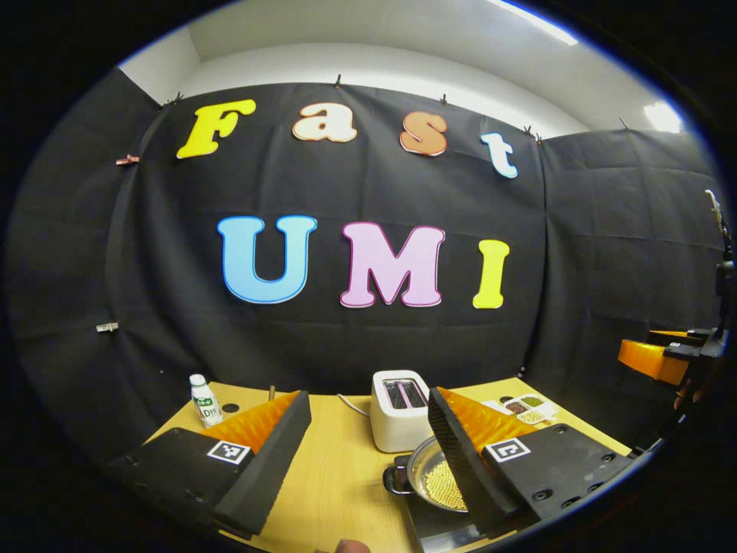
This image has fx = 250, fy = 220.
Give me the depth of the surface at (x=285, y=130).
The range from the camera to the surface at (x=285, y=130) is 72.9 cm.

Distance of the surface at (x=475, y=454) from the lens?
The surface at (x=475, y=454) lies at roughly 6.3 cm from the camera.

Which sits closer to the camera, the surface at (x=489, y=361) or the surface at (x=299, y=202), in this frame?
Of the surface at (x=489, y=361) and the surface at (x=299, y=202), the lower depth value goes to the surface at (x=299, y=202).

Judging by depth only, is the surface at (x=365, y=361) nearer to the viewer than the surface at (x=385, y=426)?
No.

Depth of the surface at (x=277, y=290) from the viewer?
In this image, the depth of the surface at (x=277, y=290) is roughly 77.4 cm.

